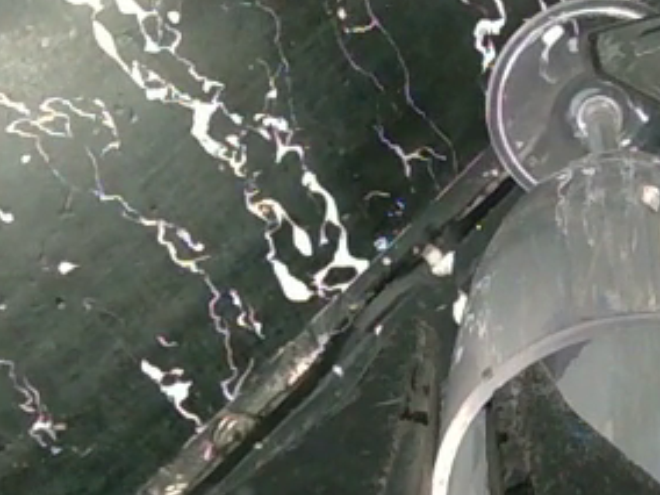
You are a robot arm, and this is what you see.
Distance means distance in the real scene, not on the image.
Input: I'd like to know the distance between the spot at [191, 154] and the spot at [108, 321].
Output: The distance is about 3 inches.
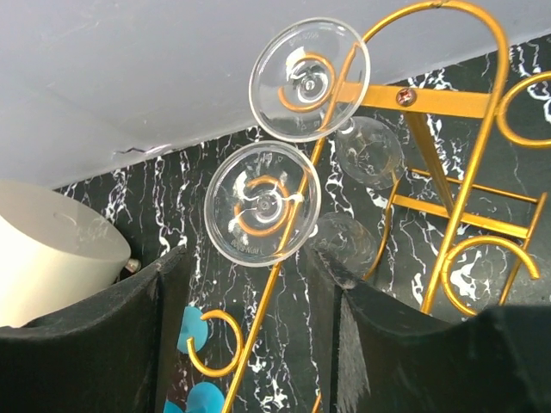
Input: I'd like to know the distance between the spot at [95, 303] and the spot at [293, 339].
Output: The distance is about 19 inches.
